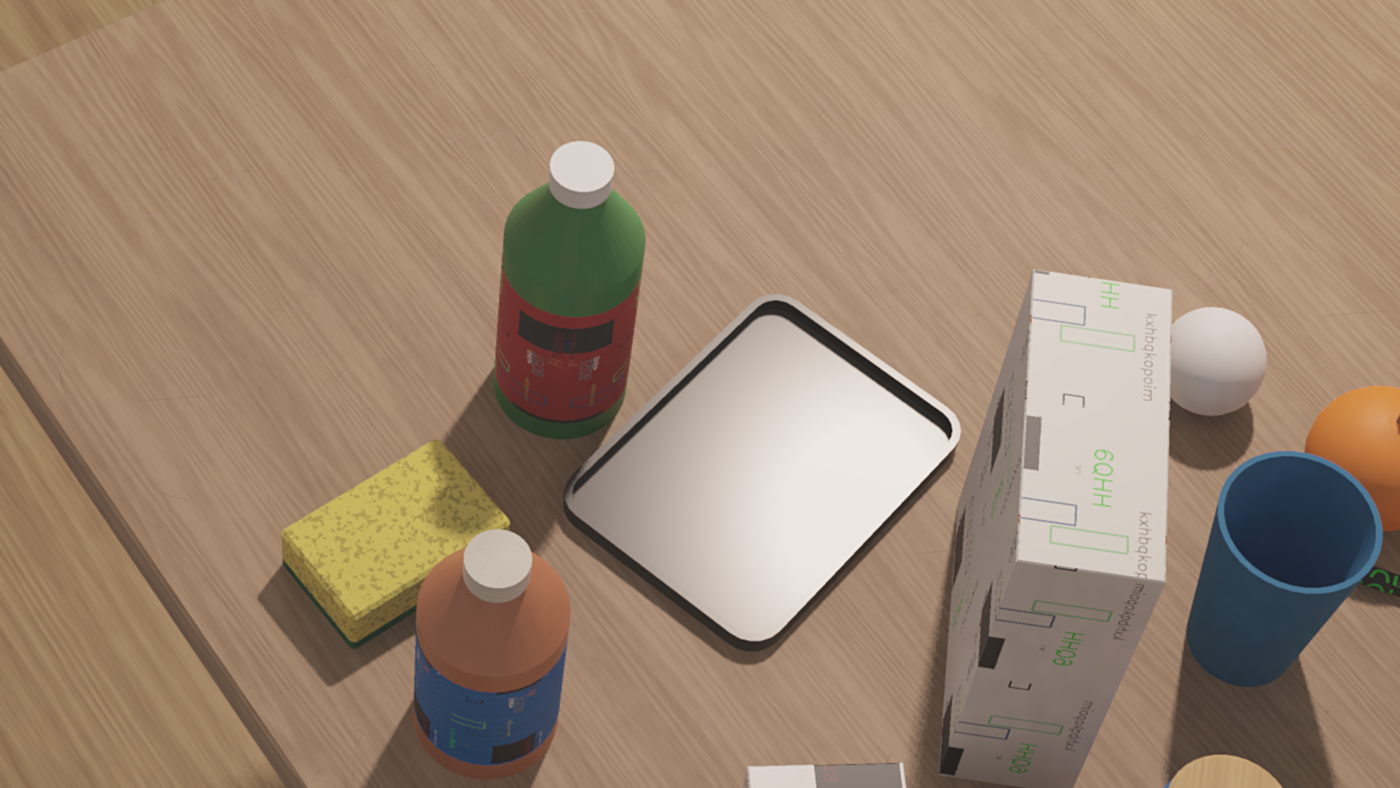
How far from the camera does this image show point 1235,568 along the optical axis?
137.5 cm

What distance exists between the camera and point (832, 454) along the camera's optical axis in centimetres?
151.1

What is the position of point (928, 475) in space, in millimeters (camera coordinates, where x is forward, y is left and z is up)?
(1502, -117, -42)

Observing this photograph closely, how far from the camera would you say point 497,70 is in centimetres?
163.7

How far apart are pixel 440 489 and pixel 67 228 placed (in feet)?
0.878

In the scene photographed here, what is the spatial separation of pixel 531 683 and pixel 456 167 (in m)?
0.376

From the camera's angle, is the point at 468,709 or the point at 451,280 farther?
the point at 451,280

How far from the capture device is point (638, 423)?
1.504 m

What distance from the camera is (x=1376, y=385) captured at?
61.95 inches

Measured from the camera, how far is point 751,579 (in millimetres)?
1465

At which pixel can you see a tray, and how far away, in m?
(761, 471), 1.501 m

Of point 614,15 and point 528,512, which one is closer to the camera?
point 528,512

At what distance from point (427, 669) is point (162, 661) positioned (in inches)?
43.18

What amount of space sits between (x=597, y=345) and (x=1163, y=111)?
411 millimetres

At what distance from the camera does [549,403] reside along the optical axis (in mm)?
1477

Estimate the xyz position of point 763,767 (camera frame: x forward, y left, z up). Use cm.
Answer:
(138.1, -3.0, -17.6)

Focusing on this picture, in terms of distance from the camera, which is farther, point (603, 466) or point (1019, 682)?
point (603, 466)

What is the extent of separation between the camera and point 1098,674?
1320mm

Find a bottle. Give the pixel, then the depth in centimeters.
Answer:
(568, 298), 140.2 centimeters
